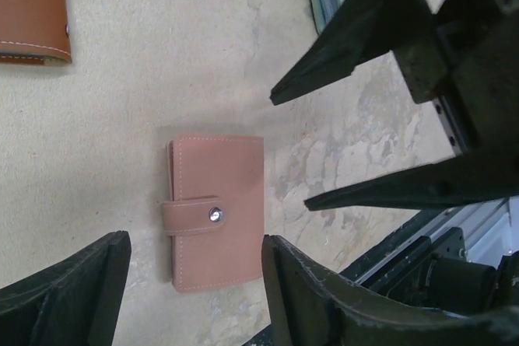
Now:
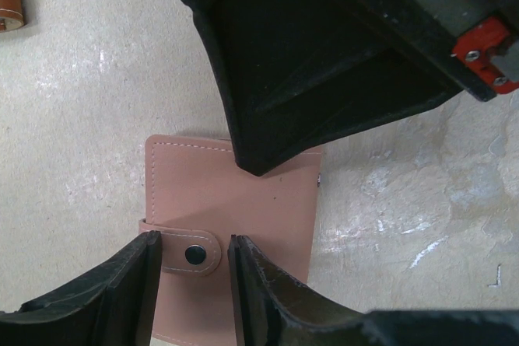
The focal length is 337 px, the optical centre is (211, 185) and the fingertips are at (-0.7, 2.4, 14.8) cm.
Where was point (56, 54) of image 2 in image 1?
[90, 94]
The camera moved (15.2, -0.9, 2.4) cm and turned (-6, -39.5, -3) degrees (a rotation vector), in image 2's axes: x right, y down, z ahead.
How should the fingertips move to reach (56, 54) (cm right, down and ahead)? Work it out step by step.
In image 1: (90, 94)
Lens distortion: small
Corrected for the turn = (90, 94) rotated by (6, 39.5, 3) degrees = (338, 53)
Parallax in x = 338 - 56 = 282 px
Pixels from centre = 338 - 211 = 127 px
Depth = (focal length * move right - pixels from centre * move ahead) / parallax = (337 * 15.2 - 127 * 2.4) / 282 = (5122.4 - 304.8) / 282 = 4817.6 / 282 = 17.1 cm
Right of the camera = (x - centre x) * depth / focal length = (56 - 211) * 17.1 / 337 = -7.9 cm
Down from the camera = (y - centre y) * depth / focal length = (54 - 185) * 17.1 / 337 = -6.6 cm
From the fingertips = (right, down, depth) - fingertips = (-7.9, -6.6, 17.1) - (-0.7, 2.4, 14.8) = (-7.2, -9.0, 2.3) cm
Would closing now pinch that exact spot? no
